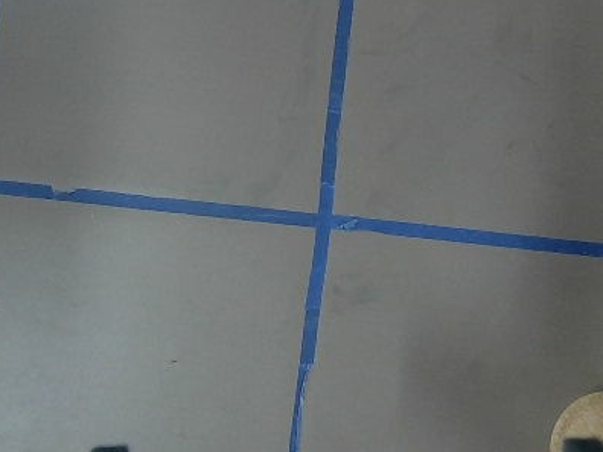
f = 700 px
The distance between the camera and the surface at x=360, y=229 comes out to 498 millimetres.
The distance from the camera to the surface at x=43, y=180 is 489 millimetres.
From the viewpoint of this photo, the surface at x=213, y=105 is 487 millimetres away.
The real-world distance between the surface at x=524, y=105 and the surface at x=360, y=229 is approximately 145 millimetres.
